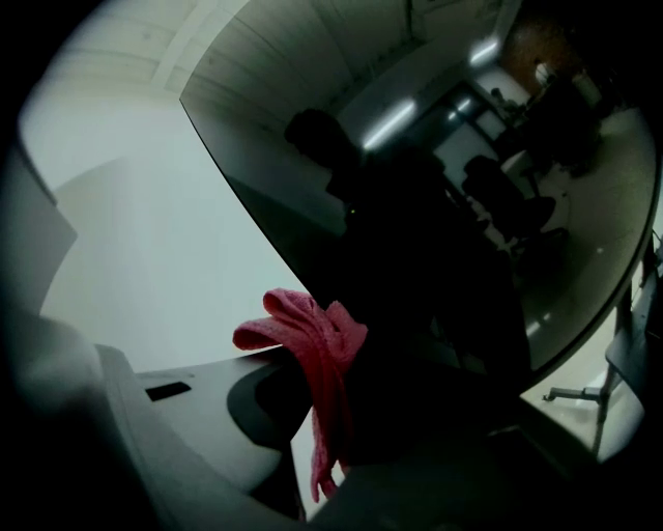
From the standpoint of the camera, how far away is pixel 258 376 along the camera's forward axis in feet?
0.18

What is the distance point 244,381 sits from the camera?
0.05 metres
